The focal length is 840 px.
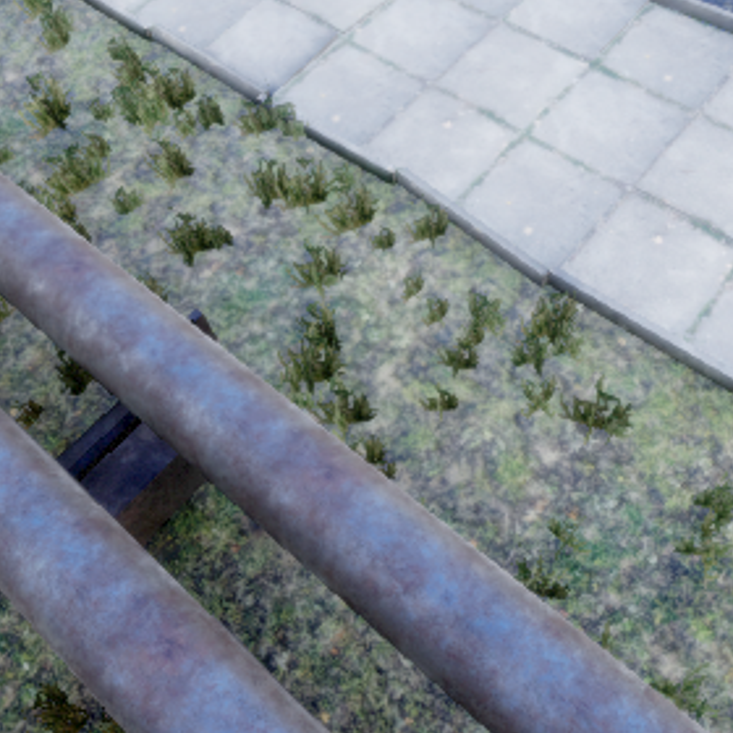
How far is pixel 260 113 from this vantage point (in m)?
6.84

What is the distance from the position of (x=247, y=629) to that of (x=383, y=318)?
7.33 feet

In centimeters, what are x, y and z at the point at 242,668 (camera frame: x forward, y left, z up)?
(388, 54, -131)

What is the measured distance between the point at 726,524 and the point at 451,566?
2.12m

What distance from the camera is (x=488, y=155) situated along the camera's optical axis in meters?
6.59

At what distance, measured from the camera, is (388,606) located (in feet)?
12.7

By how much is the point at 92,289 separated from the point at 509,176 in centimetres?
331

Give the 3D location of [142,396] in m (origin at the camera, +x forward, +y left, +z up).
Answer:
(4.57, 1.18, -0.14)

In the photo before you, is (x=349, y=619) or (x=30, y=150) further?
(x=30, y=150)

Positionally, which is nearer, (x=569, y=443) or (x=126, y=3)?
(x=569, y=443)

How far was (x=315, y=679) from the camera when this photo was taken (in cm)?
495

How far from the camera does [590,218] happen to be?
6.18 m

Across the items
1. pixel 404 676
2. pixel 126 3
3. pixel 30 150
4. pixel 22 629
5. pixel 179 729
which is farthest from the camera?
pixel 126 3

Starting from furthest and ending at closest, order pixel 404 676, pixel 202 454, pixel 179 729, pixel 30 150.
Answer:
1. pixel 30 150
2. pixel 404 676
3. pixel 202 454
4. pixel 179 729

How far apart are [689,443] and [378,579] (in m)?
2.47

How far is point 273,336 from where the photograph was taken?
606cm

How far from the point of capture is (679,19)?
7055mm

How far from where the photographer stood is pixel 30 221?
17.0 feet

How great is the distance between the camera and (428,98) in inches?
275

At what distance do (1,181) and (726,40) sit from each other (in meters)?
5.87

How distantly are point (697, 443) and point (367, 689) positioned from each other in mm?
2497

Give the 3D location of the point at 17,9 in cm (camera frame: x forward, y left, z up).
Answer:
(824, 344, 356)

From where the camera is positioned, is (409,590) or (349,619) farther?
(349,619)
